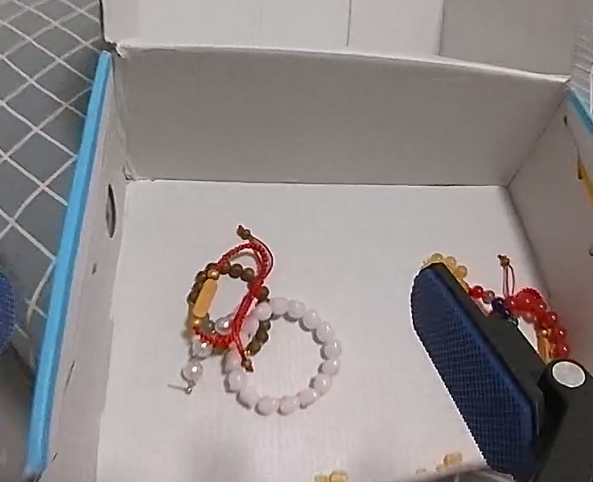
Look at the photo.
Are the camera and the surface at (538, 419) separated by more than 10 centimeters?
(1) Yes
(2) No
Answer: 2
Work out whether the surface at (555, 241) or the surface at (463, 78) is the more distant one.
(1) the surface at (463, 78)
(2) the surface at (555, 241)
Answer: 2
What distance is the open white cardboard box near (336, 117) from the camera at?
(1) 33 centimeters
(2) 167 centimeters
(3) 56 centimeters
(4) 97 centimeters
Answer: 1
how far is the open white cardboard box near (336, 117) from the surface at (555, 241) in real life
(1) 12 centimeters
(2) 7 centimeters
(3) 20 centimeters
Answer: 3
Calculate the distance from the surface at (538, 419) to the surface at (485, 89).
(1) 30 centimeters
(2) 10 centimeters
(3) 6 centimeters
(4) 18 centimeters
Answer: 1
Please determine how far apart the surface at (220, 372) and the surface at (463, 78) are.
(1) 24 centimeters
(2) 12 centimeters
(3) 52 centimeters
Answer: 1
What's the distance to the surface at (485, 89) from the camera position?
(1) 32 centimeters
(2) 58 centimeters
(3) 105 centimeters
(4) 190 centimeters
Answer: 1
